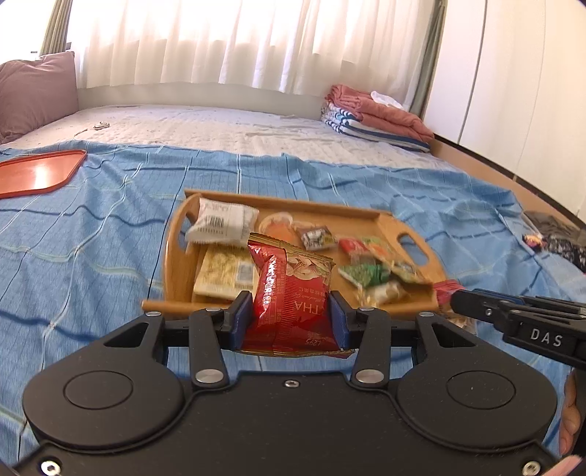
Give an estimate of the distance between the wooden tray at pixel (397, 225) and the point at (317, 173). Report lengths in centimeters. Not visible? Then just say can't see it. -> ~25.0 cm
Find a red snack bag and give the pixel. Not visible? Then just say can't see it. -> (293, 297)
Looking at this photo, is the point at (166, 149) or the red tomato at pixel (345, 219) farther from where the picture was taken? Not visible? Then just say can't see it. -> can't see it
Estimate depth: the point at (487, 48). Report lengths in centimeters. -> Approximately 87.9 cm.
